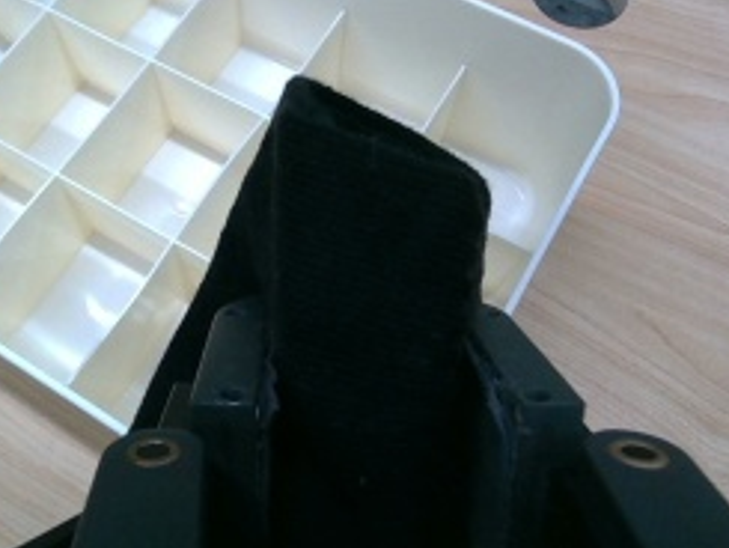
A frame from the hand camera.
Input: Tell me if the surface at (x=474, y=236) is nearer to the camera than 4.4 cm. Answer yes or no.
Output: No.
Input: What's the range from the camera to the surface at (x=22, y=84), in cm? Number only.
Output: 28.2
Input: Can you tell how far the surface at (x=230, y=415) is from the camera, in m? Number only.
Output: 0.070
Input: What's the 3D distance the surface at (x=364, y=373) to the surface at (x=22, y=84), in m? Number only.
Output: 0.273
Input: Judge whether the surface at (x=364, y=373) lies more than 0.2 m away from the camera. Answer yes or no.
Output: No.
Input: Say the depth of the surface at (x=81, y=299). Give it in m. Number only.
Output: 0.273
